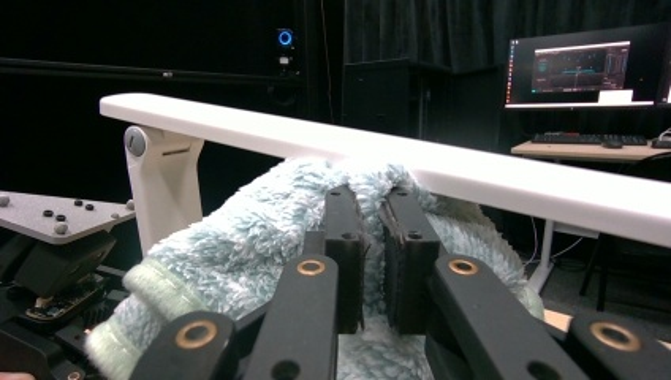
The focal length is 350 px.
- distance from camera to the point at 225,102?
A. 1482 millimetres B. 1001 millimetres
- A
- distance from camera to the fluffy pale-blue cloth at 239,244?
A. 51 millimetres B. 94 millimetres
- B
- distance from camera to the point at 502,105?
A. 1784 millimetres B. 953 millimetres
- A
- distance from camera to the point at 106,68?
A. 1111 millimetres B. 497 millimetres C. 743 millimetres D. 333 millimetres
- A
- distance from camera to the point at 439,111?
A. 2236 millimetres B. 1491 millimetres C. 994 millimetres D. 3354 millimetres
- A
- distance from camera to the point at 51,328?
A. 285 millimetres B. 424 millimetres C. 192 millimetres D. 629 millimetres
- C
